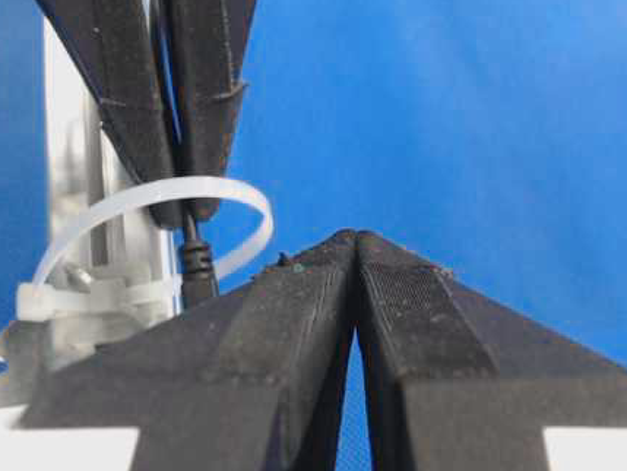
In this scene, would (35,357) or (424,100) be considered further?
(424,100)

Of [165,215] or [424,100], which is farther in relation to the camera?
[424,100]

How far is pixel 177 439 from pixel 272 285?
0.152ft

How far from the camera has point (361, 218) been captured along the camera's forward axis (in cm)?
27.8

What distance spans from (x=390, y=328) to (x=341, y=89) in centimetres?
21.5

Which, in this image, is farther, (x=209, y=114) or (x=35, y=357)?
(x=35, y=357)

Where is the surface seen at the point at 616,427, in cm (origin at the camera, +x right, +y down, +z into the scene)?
(2.2, 1.4, 6.8)

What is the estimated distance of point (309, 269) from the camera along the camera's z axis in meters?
0.12

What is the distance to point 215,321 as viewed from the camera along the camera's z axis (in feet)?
0.32

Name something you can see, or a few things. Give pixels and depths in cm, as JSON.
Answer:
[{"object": "plug", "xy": [195, 271], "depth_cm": 17.7}]

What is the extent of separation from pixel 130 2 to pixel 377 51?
0.538ft

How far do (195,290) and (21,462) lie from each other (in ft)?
0.37

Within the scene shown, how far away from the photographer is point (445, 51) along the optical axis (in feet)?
1.03

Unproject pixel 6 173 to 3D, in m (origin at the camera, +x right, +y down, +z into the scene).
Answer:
(-0.092, -0.019, 0.280)

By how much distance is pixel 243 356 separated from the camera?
0.09 m

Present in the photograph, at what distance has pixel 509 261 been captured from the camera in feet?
0.89

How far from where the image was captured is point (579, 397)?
0.07 m

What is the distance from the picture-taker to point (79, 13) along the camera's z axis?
0.515ft
